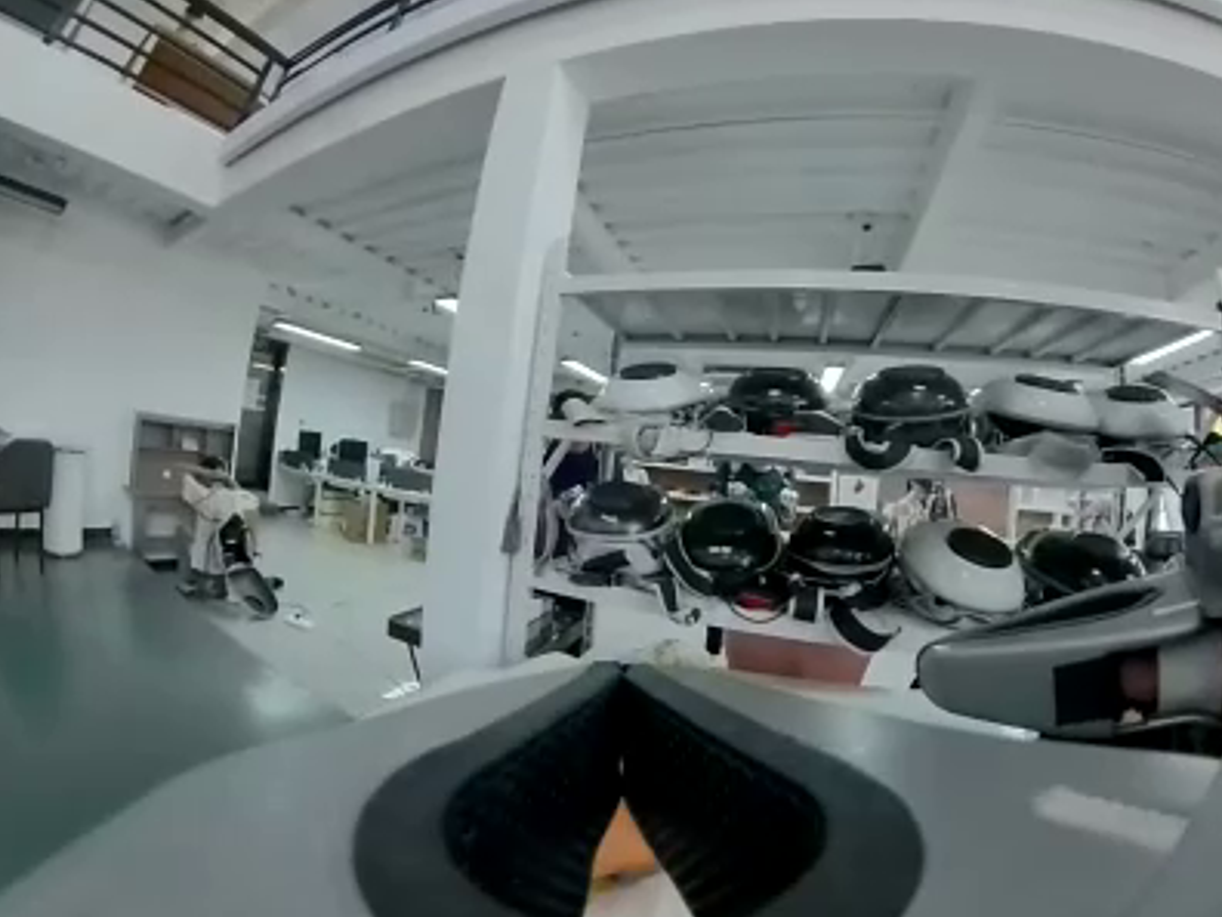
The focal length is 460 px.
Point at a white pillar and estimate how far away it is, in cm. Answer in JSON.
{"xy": [498, 365], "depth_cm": 124.2}
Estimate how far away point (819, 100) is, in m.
1.578
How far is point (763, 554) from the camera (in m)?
1.208
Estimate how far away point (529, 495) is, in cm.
128.5
